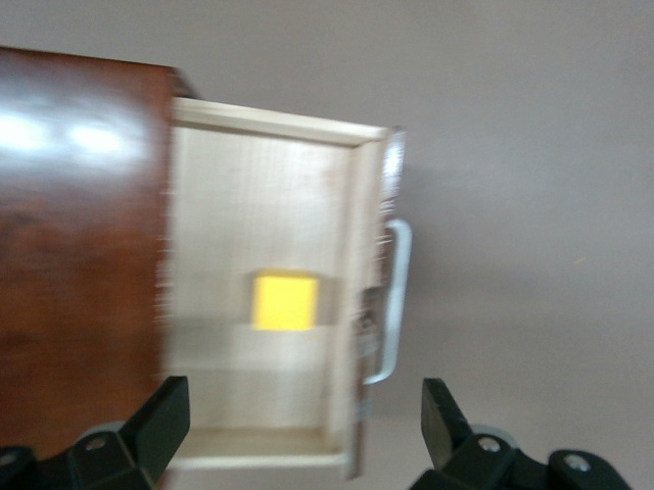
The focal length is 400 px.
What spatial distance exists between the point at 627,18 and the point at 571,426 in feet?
1.93

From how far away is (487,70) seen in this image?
0.52 m

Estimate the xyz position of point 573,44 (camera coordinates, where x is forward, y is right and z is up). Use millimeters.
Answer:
(531, 329, 278)

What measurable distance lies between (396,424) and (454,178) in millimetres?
354

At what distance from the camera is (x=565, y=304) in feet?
1.88

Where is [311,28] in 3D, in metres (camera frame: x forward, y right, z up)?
(0.488, -0.024, 0.275)

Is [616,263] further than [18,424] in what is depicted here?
Yes

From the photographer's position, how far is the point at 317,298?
410 millimetres

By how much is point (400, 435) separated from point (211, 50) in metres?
0.57

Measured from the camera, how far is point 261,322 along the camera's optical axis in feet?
1.18

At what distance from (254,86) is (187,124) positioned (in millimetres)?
168

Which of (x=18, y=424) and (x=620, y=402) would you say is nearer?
(x=18, y=424)

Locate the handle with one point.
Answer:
(391, 301)

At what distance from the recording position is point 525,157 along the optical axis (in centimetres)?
54.1

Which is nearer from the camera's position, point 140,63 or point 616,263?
point 140,63

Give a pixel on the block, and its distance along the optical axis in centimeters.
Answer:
[284, 301], 35.8 centimeters

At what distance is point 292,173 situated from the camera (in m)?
0.39

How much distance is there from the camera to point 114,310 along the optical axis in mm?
294

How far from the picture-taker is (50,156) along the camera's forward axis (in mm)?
276
